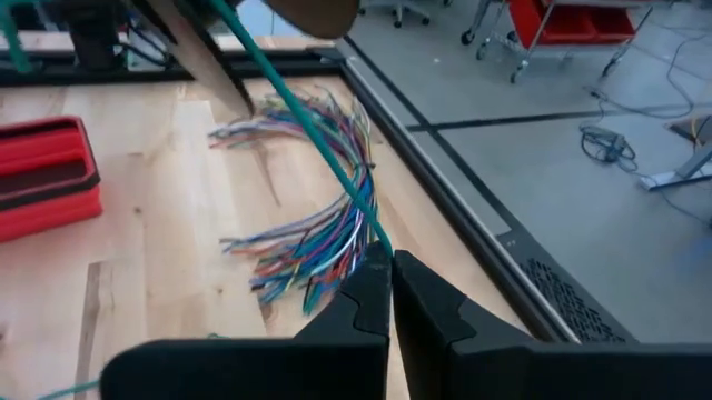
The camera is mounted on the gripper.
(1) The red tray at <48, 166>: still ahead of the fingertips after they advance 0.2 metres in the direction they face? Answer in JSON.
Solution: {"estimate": true}
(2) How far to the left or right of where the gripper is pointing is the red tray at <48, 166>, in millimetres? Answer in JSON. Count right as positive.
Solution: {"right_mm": -337}
